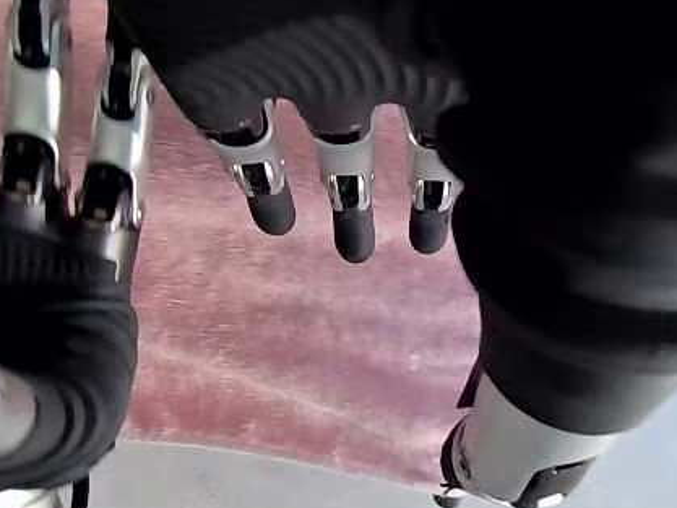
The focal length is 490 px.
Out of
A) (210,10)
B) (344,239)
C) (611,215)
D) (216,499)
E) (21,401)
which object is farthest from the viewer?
(216,499)

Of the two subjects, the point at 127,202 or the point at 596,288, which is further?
the point at 127,202

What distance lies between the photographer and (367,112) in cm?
9.6

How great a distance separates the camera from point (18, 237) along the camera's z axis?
0.15m

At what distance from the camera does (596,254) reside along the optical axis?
61mm

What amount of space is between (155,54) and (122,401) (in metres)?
0.10

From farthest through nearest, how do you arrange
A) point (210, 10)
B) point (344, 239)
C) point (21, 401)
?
point (344, 239) > point (21, 401) > point (210, 10)

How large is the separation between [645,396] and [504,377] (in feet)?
0.08

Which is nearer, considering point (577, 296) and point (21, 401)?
point (577, 296)

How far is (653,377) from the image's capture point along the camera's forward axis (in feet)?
0.23

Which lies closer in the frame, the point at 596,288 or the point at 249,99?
the point at 596,288

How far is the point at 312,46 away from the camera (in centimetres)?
8.1

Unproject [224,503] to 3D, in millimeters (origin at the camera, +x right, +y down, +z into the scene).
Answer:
(-109, 242, 471)

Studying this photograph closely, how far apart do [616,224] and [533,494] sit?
9.5 centimetres

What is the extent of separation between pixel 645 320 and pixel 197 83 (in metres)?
0.08

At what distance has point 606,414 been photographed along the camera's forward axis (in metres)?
0.08

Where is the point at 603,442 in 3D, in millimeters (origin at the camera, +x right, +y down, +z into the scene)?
(56, 39, 93)

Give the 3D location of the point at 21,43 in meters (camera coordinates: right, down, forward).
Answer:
(-0.094, -0.062, 0.174)

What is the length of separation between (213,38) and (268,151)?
6.1 centimetres

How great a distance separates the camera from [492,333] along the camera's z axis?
0.08 metres

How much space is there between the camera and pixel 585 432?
0.09 meters

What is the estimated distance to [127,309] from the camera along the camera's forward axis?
176mm

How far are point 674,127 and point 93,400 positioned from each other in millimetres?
151
